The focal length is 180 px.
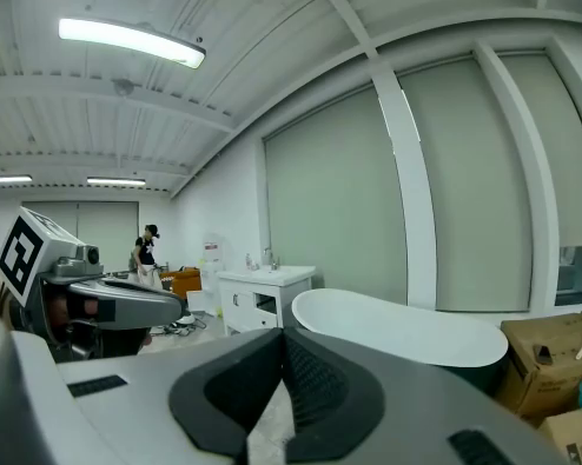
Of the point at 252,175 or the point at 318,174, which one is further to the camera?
the point at 252,175

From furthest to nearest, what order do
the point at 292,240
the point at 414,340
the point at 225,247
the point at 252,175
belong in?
1. the point at 225,247
2. the point at 252,175
3. the point at 292,240
4. the point at 414,340

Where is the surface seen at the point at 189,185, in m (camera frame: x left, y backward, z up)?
(2.455, -3.898, 1.164)

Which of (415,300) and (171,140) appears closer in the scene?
(415,300)

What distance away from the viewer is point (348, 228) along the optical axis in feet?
5.229

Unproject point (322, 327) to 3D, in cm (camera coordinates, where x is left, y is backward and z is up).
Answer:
(-22.7, -116.8, -68.5)

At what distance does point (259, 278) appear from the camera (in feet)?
4.696

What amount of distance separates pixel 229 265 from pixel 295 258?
1.214 meters

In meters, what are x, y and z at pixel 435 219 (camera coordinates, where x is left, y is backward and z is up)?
(-1.090, -1.135, 0.110)

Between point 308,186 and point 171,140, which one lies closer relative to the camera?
point 308,186

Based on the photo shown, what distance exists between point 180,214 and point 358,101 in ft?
15.366

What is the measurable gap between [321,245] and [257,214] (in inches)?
35.20

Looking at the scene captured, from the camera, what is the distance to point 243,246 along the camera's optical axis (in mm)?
2385

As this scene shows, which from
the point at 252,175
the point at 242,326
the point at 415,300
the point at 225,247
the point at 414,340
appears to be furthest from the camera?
the point at 225,247

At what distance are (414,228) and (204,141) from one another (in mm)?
3191

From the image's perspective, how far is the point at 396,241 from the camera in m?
1.319

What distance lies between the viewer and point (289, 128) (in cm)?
206.0

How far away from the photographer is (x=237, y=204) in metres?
2.483

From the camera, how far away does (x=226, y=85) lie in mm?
1631

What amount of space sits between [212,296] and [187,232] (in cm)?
216.0

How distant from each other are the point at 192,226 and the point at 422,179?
408.2 centimetres

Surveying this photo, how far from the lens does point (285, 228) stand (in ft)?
6.842

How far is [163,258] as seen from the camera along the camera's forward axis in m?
4.415
